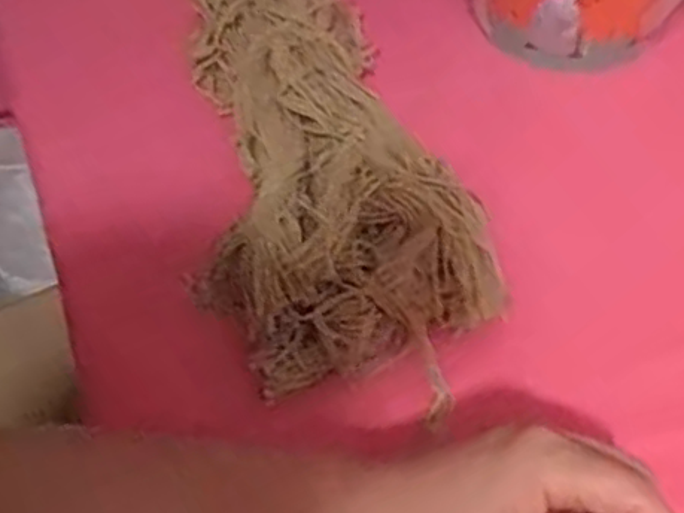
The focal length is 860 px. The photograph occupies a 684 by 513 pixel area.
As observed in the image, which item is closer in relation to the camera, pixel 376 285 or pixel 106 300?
pixel 376 285

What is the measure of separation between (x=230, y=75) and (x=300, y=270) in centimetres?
15.9

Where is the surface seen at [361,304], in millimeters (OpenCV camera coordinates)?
(9, 22, 397)

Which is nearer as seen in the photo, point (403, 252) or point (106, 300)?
point (403, 252)

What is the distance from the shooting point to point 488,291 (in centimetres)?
42.3

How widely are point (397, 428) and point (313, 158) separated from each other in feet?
0.480

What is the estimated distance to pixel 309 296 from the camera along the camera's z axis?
0.401 metres

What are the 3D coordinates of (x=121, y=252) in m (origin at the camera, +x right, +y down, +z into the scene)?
(-0.123, -0.002, 0.487)

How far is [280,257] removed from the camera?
403 millimetres

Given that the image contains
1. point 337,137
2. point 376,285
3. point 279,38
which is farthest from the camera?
point 279,38

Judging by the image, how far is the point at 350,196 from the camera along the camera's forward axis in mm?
404

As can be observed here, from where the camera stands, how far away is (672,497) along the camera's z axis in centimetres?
37.5

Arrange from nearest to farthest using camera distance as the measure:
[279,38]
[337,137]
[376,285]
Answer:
[376,285]
[337,137]
[279,38]

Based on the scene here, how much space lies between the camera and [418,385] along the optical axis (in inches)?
16.06

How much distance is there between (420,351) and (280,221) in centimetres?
9.2

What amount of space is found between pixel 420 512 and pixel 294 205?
0.590ft

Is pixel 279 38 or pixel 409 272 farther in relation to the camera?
pixel 279 38

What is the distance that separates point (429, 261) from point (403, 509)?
139 millimetres

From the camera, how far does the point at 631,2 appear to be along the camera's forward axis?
0.498 m

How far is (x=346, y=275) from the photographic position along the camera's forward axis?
1.303 ft

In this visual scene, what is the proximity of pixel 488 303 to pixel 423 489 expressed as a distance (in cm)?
13.9

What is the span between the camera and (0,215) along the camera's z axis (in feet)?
2.884

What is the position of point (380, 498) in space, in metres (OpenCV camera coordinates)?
(0.014, 0.089, 0.313)
